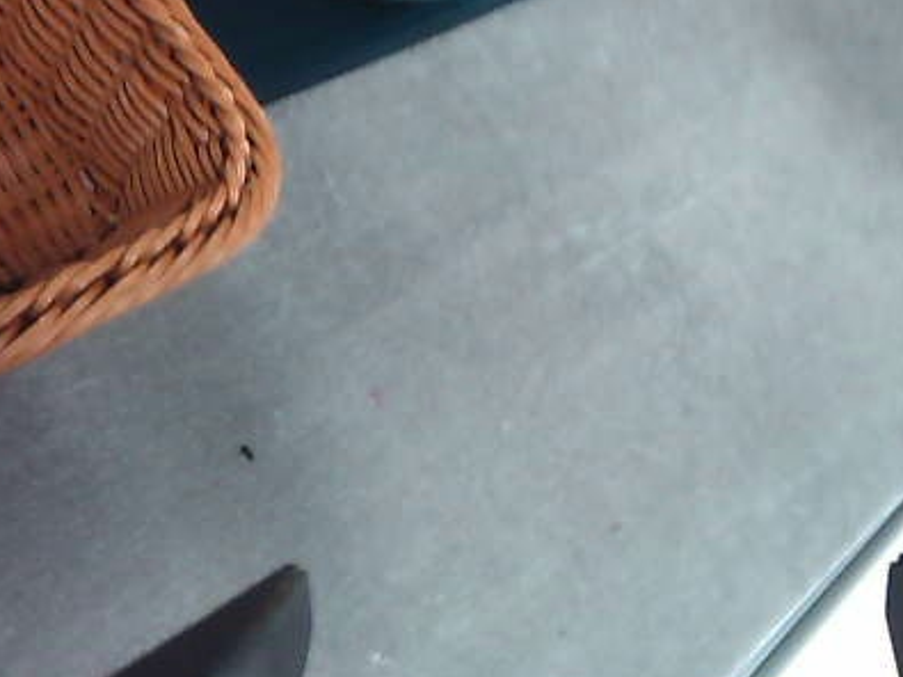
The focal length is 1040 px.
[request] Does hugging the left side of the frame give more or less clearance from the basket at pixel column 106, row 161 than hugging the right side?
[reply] less
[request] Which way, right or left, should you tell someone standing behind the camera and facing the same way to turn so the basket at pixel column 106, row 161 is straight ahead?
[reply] left
